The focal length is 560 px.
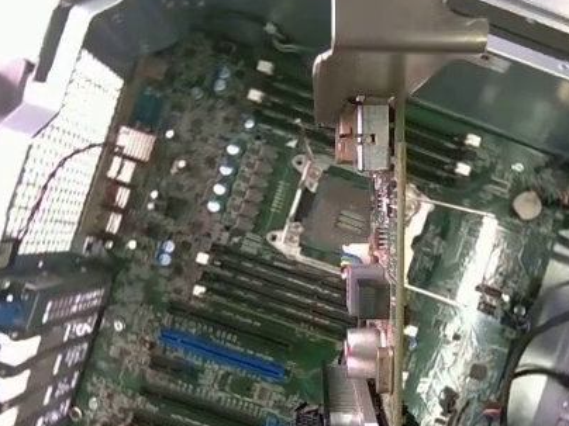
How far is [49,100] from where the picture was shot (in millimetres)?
262

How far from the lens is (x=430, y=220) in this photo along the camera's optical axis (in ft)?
1.245

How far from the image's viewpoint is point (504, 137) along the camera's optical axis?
37.8 centimetres

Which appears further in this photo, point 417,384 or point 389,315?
point 417,384

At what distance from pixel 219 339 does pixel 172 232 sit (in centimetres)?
8.1

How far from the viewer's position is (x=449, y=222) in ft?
1.248

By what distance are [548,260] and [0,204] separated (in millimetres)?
337

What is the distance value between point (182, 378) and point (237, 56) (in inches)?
8.92

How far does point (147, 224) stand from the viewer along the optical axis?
0.390 m

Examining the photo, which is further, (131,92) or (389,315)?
(131,92)

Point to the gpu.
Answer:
(372, 54)

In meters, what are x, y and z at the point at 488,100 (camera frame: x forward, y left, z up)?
(0.327, -0.121, 0.067)

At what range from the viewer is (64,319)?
329 millimetres

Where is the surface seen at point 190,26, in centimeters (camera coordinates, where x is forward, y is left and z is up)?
(38.3, 6.1, 12.3)

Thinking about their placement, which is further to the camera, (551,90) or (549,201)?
(549,201)

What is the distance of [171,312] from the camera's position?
38.1 cm

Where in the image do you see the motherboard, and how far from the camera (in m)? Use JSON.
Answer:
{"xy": [204, 236], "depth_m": 0.391}

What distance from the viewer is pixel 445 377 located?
376mm

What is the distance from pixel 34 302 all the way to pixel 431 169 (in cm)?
25.8
